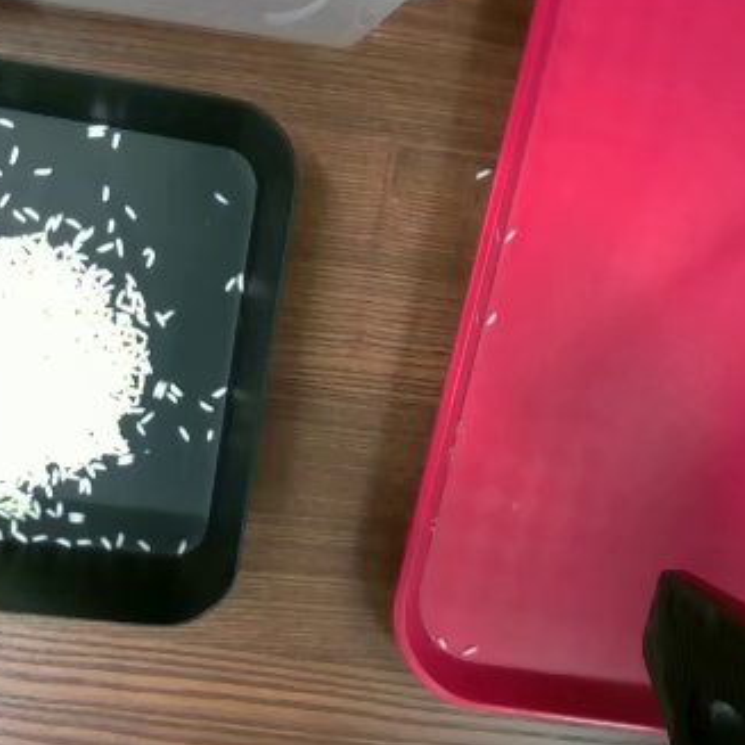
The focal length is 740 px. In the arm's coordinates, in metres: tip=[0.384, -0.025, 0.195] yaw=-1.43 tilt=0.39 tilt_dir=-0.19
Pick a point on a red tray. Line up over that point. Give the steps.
Red tray: pixel (737, 363)
Going straight down, the gripper lands at: (226, 385)
Offset right in the image ≈ 0.226 m
Offset up in the image ≈ 0.006 m
Image right, in the arm's axes = (cos(yaw), sin(yaw)) = (cos(-1.43), sin(-1.43)) = (0.140, -0.990)
Image up, in the arm's axes = (-sin(yaw), cos(yaw)) = (0.990, 0.140)
Move = offset right × image right + offset up × image up = 0.226 × (0.140, -0.990) + 0.006 × (0.990, 0.140) = (0.038, -0.223) m
Goal = tip + move = (0.384, -0.025) + (0.038, -0.223) = (0.422, -0.248) m
Distance to move = √(0.038² + (-0.223)²) = 0.226 m
Lined up already (within 0.02 m)? 0.226 ≥ 0.02, so no
